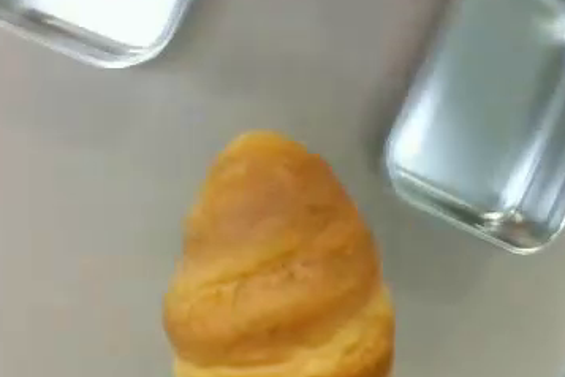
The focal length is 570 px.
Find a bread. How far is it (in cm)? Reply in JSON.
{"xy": [279, 312], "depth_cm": 9.8}
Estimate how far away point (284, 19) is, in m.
0.34
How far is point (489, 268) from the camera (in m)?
0.39
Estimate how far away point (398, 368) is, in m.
0.41
